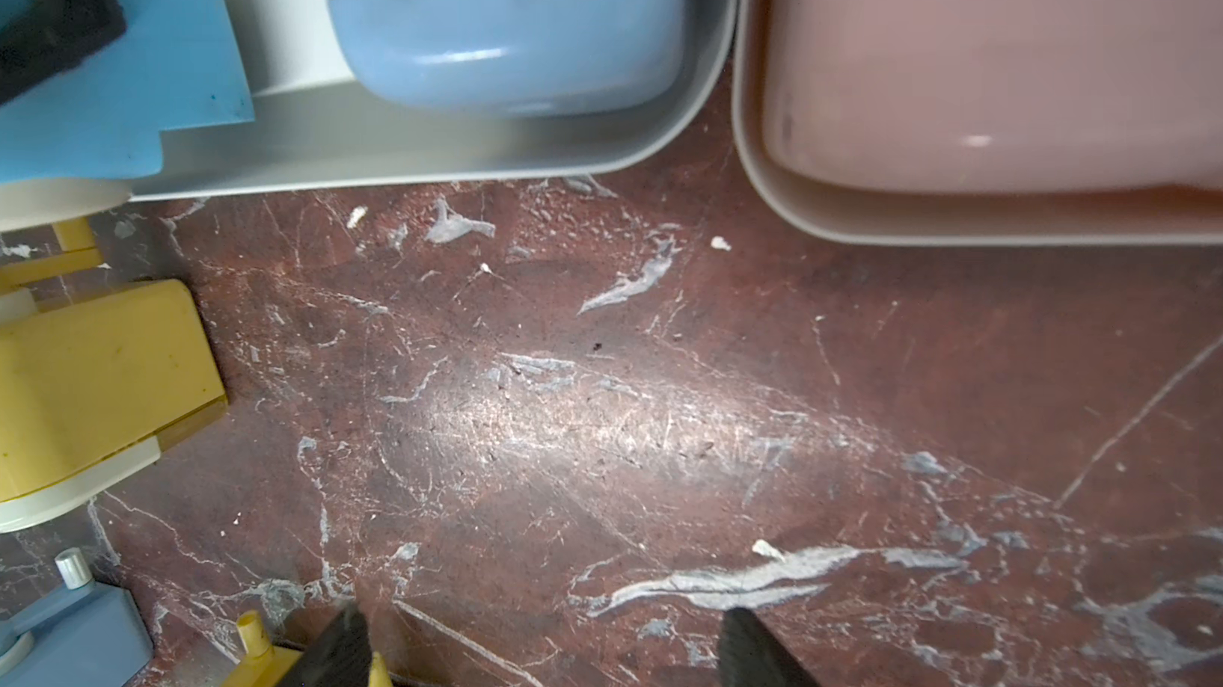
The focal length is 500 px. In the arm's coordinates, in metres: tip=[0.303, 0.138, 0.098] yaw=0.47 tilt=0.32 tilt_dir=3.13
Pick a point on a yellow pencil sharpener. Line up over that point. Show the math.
Yellow pencil sharpener: at (31, 398)
Where the gripper would land: (617, 422)
Gap right in the image: about -0.180 m
Gap up in the image: about 0.012 m
Image right, in the arm's axes = (cos(yaw), sin(yaw)) = (cos(0.47), sin(0.47)) = (0.892, 0.453)
Image up, in the arm's axes = (-sin(yaw), cos(yaw)) = (-0.453, 0.892)
Move = gap right * image right + gap up * image up = -0.180 * (0.892, 0.453) + 0.012 * (-0.453, 0.892) = (-0.166, -0.071) m
New position = tip + move = (0.303, 0.138) + (-0.166, -0.071) = (0.137, 0.067) m
Length of the move = sqrt((-0.166)^2 + (-0.071)^2) = 0.181 m
Lined up before the move (within 0.02 m)? 0.181 >= 0.02, so no
